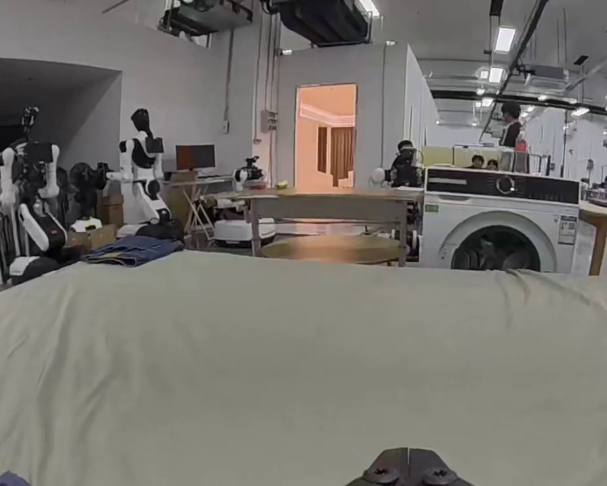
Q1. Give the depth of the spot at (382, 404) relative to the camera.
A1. About 36 cm

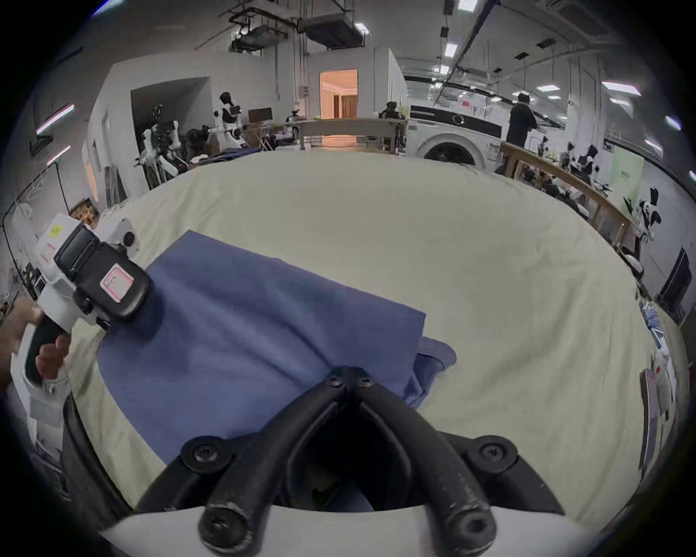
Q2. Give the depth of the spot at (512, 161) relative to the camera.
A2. About 88 cm

